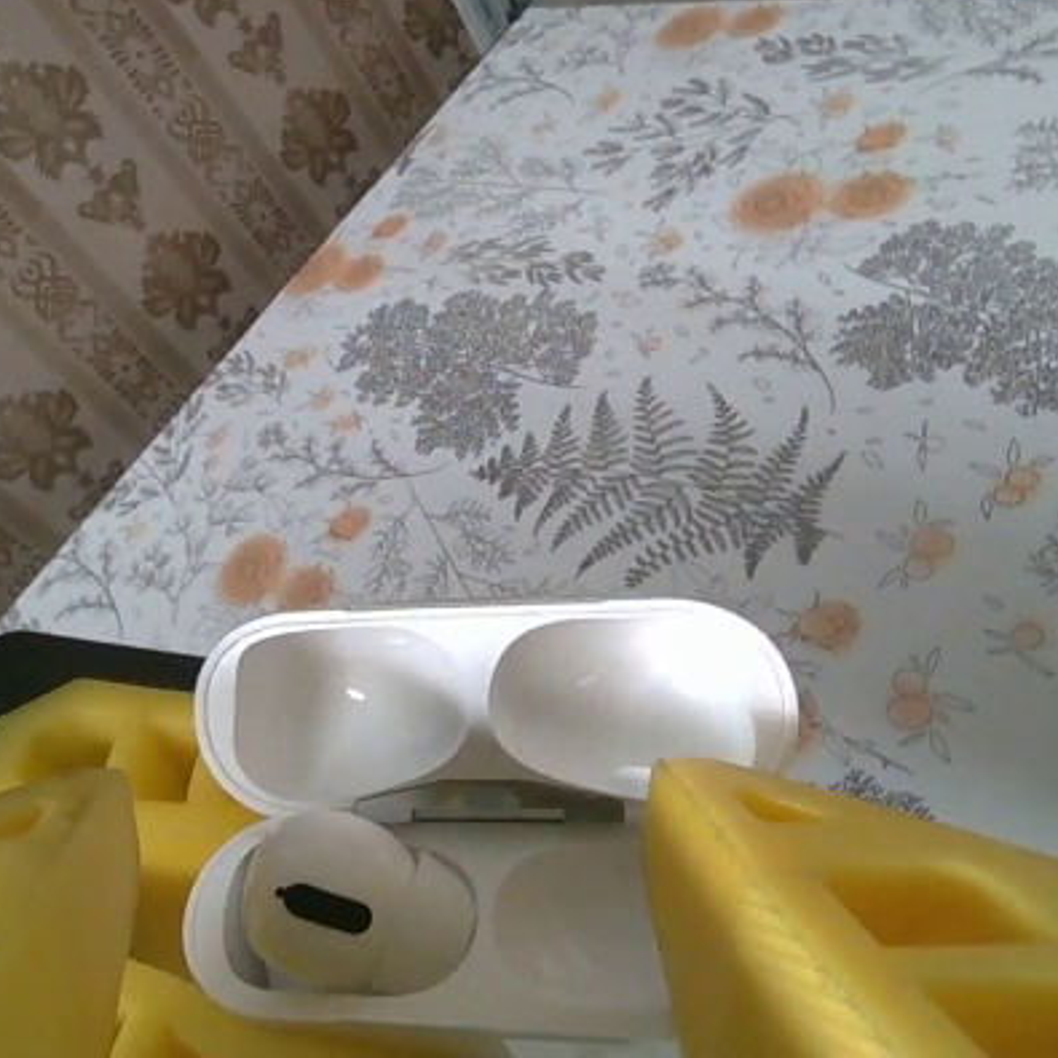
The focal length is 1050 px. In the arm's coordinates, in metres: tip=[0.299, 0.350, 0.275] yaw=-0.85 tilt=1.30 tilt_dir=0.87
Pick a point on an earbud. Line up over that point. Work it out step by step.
Earbud: at (346, 909)
Spot straight below the gripper: (439, 851)
Error right in the picture ≈ -0.007 m
Error up in the picture ≈ -0.006 m
Picture right, in the arm's axes = (cos(yaw), sin(yaw)) = (cos(-0.85), sin(-0.85)) = (0.660, -0.751)
Picture up, in the arm's axes = (-sin(yaw), cos(yaw)) = (0.751, 0.660)
Move = error right × picture right + error up × picture up = -0.007 × (0.660, -0.751) + (-0.006) × (0.751, 0.660) = (-0.009, 0.001) m
New position = tip + move = (0.299, 0.350) + (-0.009, 0.001) = (0.290, 0.351) m
Length of the move = √((-0.009)² + 0.001²) = 0.009 m
Lined up before moving (within 0.02 m)? 0.009 < 0.02, so yes
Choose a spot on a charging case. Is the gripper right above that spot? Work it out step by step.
Charging case: at (523, 721)
Spot straight below the gripper: (439, 851)
Error right in the picture ≈ 0.011 m
Error up in the picture ≈ 0.011 m
Picture right, in the arm's axes = (cos(yaw), sin(yaw)) = (cos(-0.85), sin(-0.85)) = (0.660, -0.751)
Picture up, in the arm's axes = (-sin(yaw), cos(yaw)) = (0.751, 0.660)
Move = error right × picture right + error up × picture up = 0.011 × (0.660, -0.751) + 0.011 × (0.751, 0.660) = (0.016, -0.001) m
New position = tip + move = (0.299, 0.350) + (0.016, -0.001) = (0.315, 0.349) m
Length of the move = √(0.016² + (-0.001)²) = 0.016 m
Lined up (within 0.02 m)? 0.016 < 0.02, so yes
